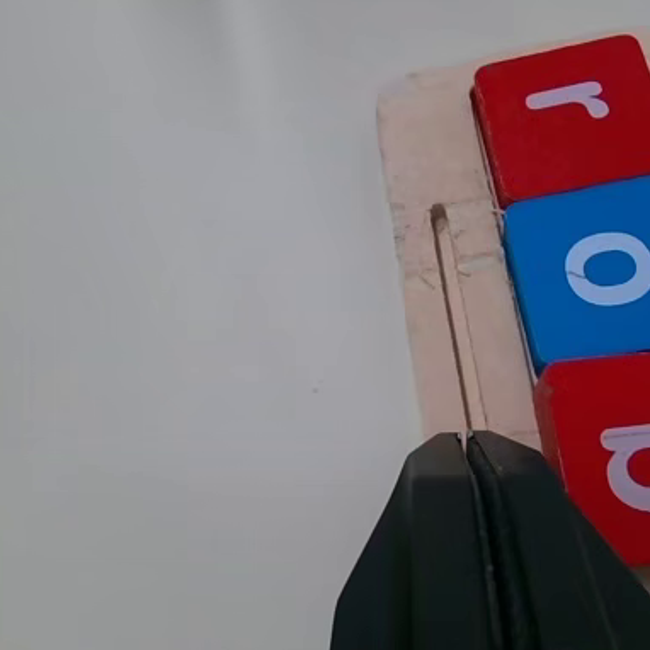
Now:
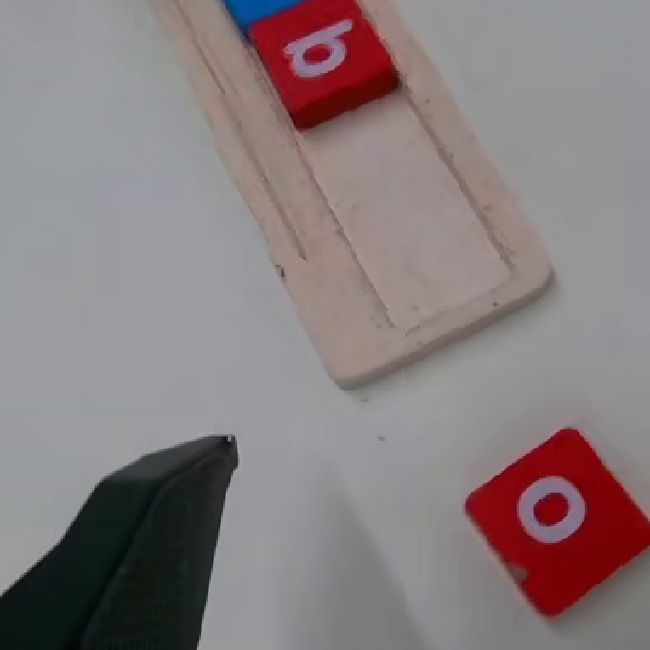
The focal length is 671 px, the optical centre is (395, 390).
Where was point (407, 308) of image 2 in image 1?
out of view
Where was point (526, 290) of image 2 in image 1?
out of view
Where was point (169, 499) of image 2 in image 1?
on the gripper
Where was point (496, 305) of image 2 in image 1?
out of view
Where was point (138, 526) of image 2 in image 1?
on the gripper
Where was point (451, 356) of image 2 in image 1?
out of view
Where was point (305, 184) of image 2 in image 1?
hidden
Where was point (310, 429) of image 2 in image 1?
out of view
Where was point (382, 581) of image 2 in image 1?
out of view
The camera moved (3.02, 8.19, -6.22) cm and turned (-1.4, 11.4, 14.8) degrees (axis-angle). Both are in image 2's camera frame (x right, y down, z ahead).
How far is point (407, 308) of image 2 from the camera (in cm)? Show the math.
Match in image 1: out of view, so can't triangulate
Estimated depth ≈ 17.1 cm
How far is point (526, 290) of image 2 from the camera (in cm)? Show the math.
Match in image 1: out of view, so can't triangulate
Estimated depth ≈ 16.9 cm
